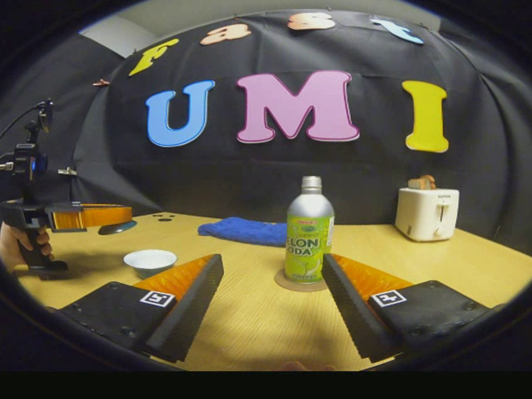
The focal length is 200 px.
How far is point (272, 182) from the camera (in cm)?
61.4
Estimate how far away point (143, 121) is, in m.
0.628
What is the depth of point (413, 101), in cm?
45.7
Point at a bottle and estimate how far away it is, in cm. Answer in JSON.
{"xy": [309, 236], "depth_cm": 24.0}
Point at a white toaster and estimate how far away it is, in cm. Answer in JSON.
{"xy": [427, 213], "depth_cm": 35.9}
